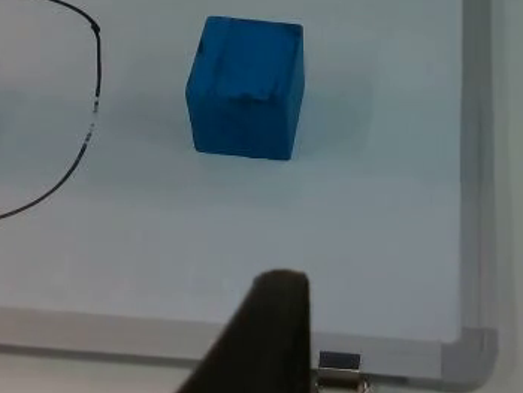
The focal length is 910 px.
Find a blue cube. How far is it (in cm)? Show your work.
Position in the image: (247, 81)
Endpoints: (237, 154), (252, 22)
Size in the image = sqrt((252 - 237)**2 + (154 - 22)**2) = 133 px
True size ~ 6.7 cm
Depth = focal length * true size / size in the image = 910 * 6.7 / 133 = 45.8 cm
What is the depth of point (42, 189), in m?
0.449
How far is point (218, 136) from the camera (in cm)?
44.9
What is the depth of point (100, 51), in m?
0.508
